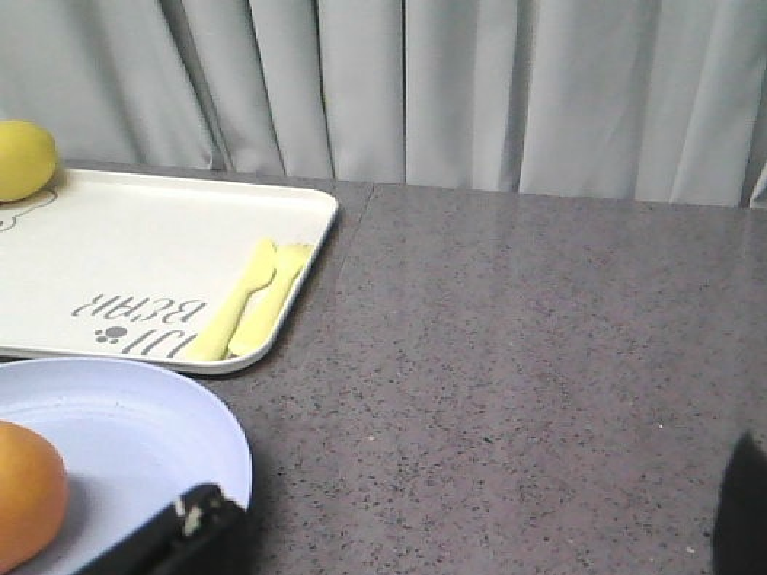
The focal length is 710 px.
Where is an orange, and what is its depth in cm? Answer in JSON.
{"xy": [34, 479], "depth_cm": 31.6}
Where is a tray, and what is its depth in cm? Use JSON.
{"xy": [121, 262], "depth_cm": 55.3}
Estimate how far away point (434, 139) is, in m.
0.681
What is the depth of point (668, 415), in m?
0.444
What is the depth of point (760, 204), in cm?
70.7
